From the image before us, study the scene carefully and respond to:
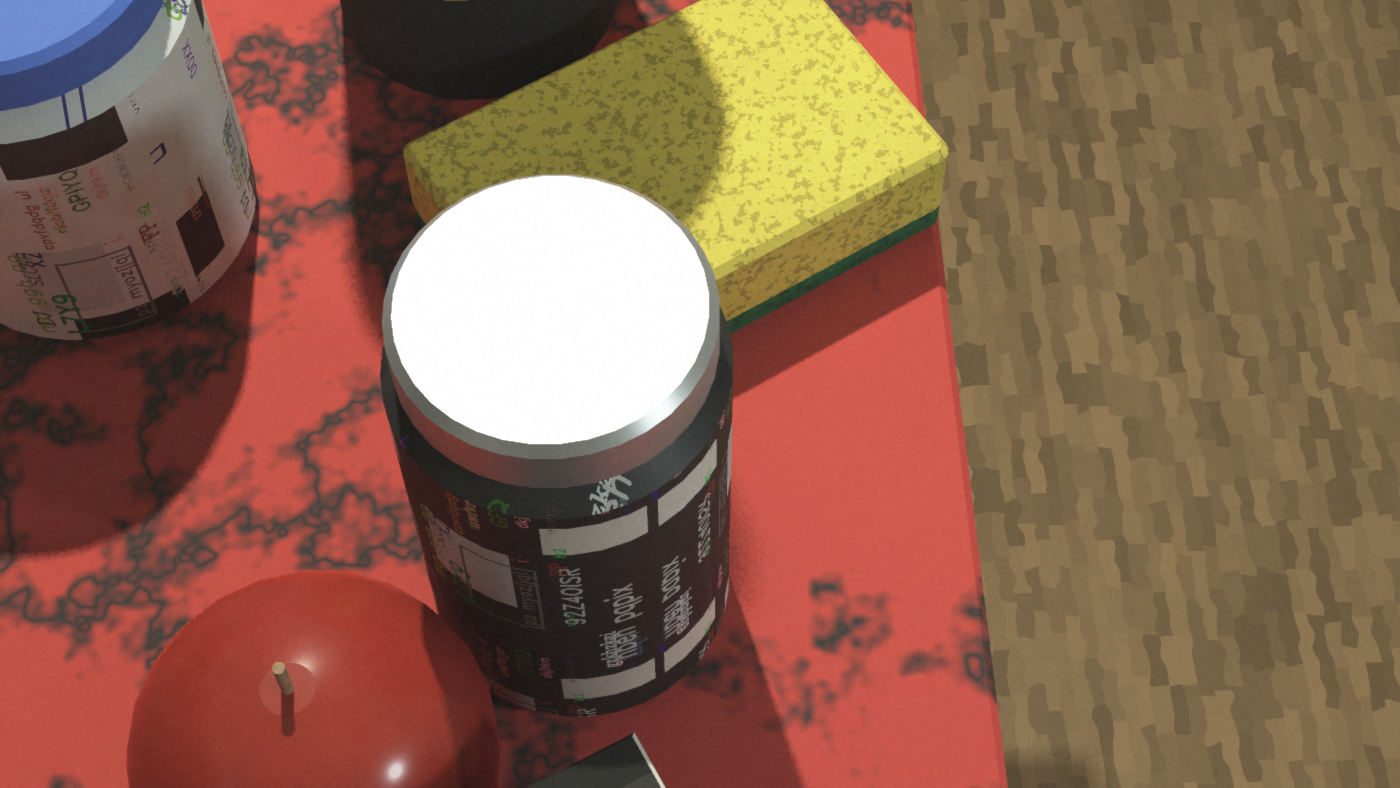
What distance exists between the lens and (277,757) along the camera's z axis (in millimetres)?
407

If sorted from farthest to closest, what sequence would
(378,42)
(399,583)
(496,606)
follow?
(378,42) > (399,583) > (496,606)

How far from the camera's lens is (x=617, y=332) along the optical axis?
0.390m

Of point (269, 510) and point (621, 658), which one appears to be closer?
point (621, 658)

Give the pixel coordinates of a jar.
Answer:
(565, 437)

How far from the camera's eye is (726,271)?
0.508 metres

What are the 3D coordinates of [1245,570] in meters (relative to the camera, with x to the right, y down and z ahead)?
(0.357, 0.116, 1.405)

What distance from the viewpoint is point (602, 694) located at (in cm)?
46.7

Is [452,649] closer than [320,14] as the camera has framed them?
Yes

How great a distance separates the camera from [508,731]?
1.579 ft

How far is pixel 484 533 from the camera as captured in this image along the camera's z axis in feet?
1.326

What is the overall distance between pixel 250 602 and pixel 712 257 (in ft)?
0.470

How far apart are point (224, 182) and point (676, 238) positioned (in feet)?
0.538

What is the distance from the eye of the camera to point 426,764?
1.363ft

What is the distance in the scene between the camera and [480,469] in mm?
387

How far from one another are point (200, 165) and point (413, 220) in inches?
2.58

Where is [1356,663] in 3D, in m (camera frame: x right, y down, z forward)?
(0.420, 0.172, 1.372)
